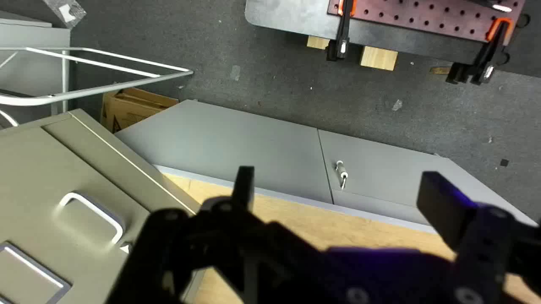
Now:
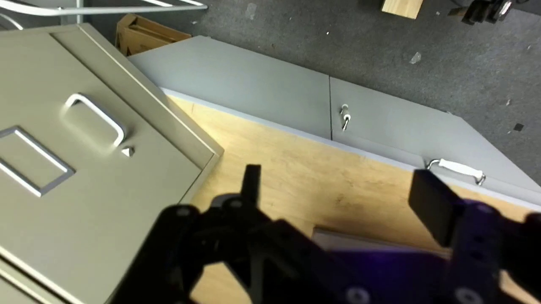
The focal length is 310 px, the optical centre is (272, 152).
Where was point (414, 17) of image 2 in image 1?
[391, 68]
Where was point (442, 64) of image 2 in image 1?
[423, 109]
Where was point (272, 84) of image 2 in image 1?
[265, 145]
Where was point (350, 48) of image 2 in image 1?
[334, 101]
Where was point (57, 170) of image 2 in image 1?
[51, 287]
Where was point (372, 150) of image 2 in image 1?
[375, 210]
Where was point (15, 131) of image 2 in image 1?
[5, 248]
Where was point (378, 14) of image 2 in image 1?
[357, 67]
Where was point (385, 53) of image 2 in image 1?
[368, 103]
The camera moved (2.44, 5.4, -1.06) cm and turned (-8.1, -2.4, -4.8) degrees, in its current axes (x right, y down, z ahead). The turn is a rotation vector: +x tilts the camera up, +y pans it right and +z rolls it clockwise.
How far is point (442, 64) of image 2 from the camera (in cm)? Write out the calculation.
Match in image 1: (423, 109)
Lens distortion: small
Without the rotation = (423, 109) rotated by (8.1, 2.4, 4.8) degrees = (449, 76)
Shift in y = 76 − 64 = 12 px
Pixels from centre = 76 − 152 = -76 px
Depth = (focal length × move down − pixels from centre × move ahead) / shift = (310 × 5.4 − (-76) × (-1.06)) / 12 = (1674 − 80.56) / 12 = 1593.44 / 12 = 132.8 cm
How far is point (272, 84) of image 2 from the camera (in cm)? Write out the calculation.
Match in image 1: (265, 145)
Lens distortion: small
Without the rotation = (265, 145) rotated by (8.1, 2.4, 4.8) degrees = (280, 101)
Shift in y = 101 − 84 = 17 px
Pixels from centre = 101 − 152 = -51 px
Depth = (focal length × move down − pixels from centre × move ahead) / shift = (310 × 5.4 − (-51) × (-1.06)) / 17 = (1674 − 54.06) / 17 = 1619.94 / 17 = 95.3 cm
